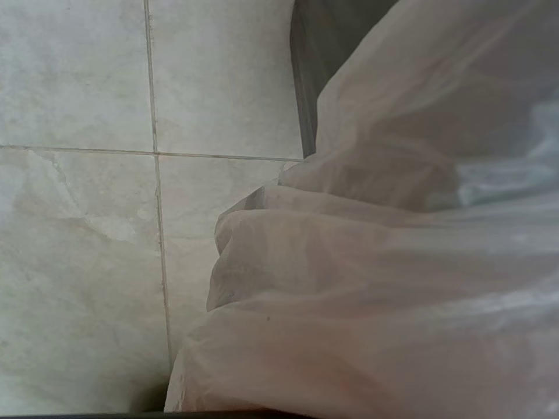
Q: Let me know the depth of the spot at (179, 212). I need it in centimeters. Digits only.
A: 37.0
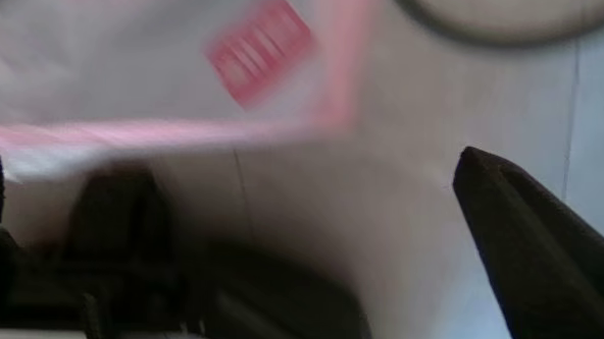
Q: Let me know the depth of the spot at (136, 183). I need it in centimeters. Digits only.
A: 64.2
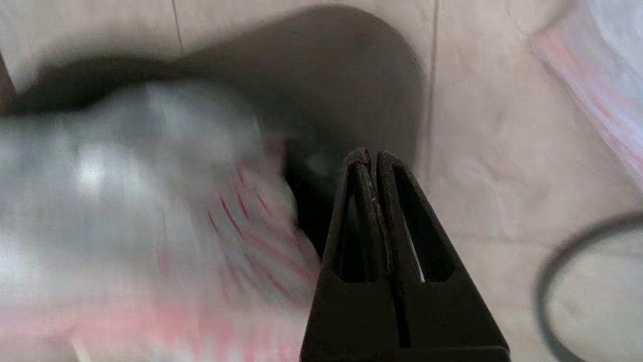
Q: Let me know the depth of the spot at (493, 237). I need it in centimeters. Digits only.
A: 46.6
